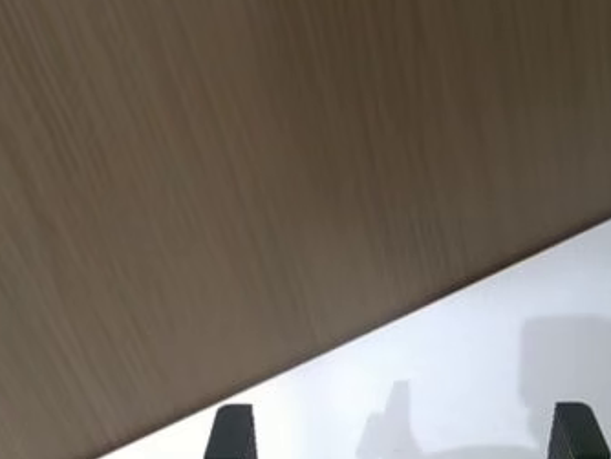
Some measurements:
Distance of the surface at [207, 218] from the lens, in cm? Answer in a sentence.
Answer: Along the camera's viewing axis, the surface at [207, 218] is 36.6 centimetres out.
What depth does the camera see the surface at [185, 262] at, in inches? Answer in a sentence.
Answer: The camera sees the surface at [185, 262] at a depth of 14.5 inches.
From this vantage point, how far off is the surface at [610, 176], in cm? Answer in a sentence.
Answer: From the viewpoint of this photo, the surface at [610, 176] is 46.2 centimetres away.
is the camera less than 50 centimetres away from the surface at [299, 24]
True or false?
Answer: true
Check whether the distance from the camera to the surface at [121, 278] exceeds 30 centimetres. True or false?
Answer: true
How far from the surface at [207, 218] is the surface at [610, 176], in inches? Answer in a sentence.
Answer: The vector from the surface at [610, 176] to the surface at [207, 218] has a length of 10.6 inches.
